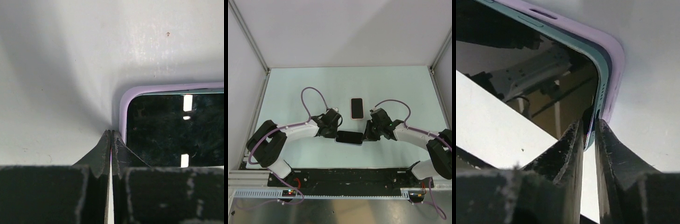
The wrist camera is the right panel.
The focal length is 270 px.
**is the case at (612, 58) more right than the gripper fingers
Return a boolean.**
true

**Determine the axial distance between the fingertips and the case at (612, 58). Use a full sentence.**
The remaining forward travel before the fingers are even with the case at (612, 58) is 23 mm.

